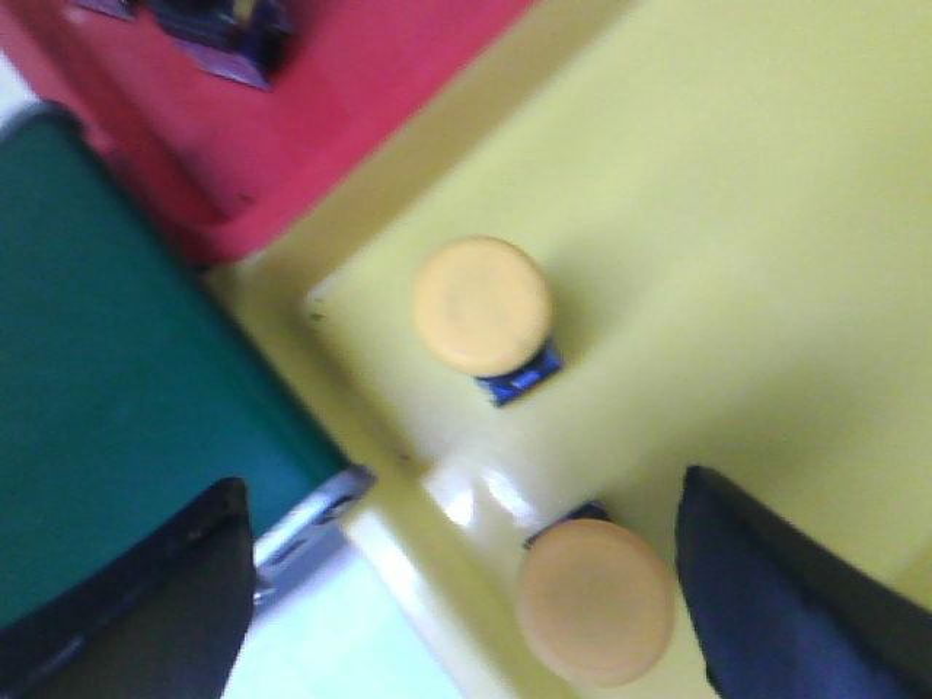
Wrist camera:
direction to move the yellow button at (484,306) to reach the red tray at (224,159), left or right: left
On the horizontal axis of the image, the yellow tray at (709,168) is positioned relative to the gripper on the right.
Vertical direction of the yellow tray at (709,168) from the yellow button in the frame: up
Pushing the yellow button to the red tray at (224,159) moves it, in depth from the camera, farther
